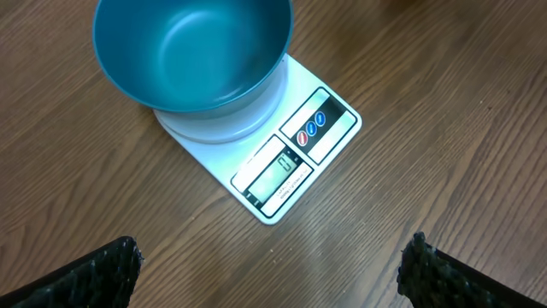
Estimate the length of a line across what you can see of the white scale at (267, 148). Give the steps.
Physical size ≈ 15.0 cm
Opposite edges: (210, 172), (307, 70)
Apparent size = √((307 − 210)² + (172 − 70)²) = 141 px
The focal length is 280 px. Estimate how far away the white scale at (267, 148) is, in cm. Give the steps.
Distance = focal length × physical size / apparent size = 280 × 15.0 / 141 = 29.8 cm
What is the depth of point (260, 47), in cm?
28.4
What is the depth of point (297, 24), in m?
0.343
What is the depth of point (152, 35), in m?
0.275
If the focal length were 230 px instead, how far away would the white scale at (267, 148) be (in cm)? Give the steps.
Distance = focal length × physical size / apparent size = 230 × 15.0 / 141 = 24.5 cm
